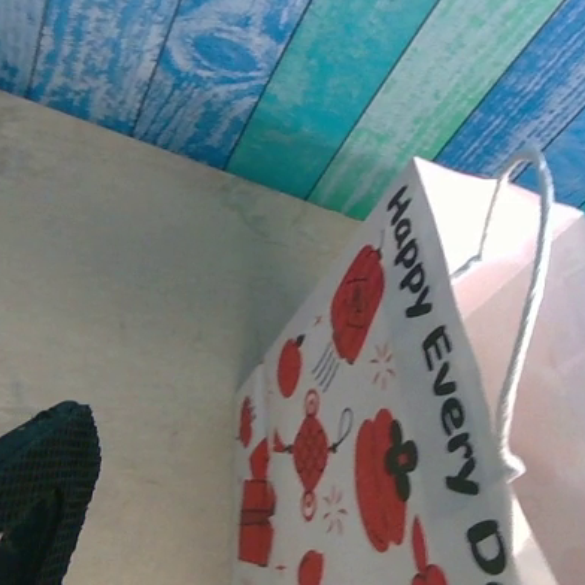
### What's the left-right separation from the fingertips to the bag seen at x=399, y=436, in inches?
0.6 in right

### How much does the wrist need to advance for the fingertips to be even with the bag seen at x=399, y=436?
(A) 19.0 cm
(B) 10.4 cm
(B) 10.4 cm

